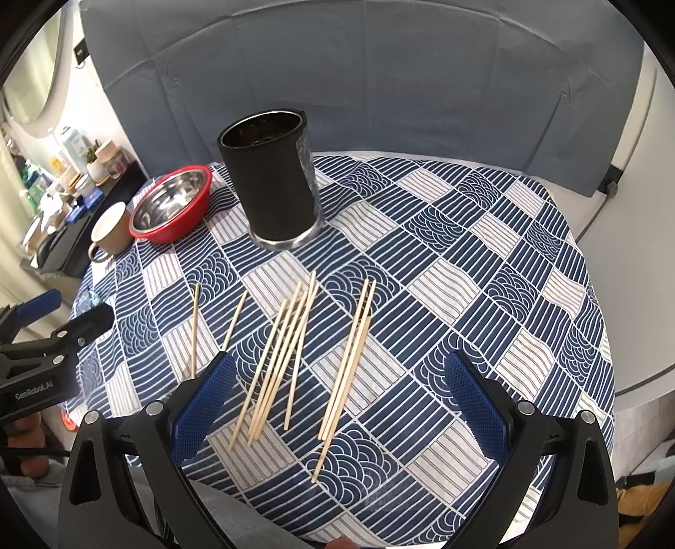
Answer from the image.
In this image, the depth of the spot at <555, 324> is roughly 26.2 cm.
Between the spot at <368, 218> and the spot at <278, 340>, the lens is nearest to the spot at <278, 340>.
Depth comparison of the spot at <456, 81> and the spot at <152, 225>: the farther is the spot at <152, 225>.
